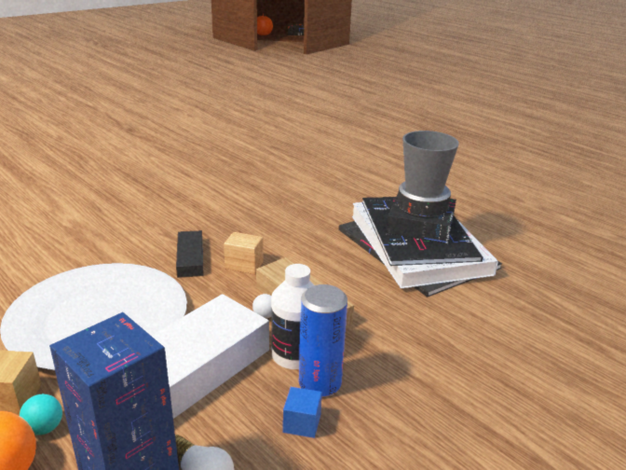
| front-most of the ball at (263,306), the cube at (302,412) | The cube |
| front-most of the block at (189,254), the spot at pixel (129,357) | The spot at pixel (129,357) |
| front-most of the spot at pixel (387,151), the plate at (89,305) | The plate at (89,305) |
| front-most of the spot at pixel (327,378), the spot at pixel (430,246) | The spot at pixel (327,378) |
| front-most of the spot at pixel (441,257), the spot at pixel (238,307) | The spot at pixel (238,307) |
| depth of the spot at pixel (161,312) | 0.86 m |
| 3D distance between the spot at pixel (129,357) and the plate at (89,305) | 0.41 m |
